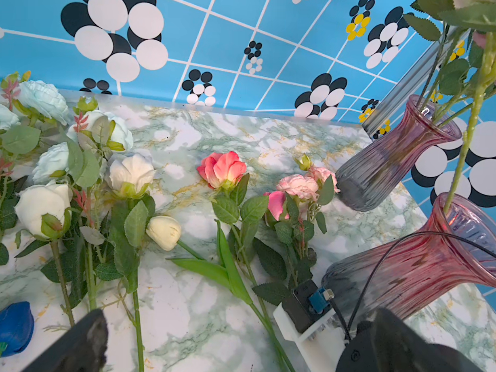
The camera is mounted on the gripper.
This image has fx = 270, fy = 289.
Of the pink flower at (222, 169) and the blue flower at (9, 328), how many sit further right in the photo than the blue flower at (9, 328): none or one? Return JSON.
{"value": "one"}

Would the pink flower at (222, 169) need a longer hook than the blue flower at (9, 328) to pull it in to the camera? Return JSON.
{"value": "yes"}

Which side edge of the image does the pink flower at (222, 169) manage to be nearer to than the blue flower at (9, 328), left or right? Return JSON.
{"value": "right"}

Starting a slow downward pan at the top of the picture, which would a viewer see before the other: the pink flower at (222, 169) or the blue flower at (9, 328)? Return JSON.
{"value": "the pink flower"}

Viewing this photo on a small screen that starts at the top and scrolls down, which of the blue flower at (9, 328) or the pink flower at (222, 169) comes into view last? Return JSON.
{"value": "the blue flower"}

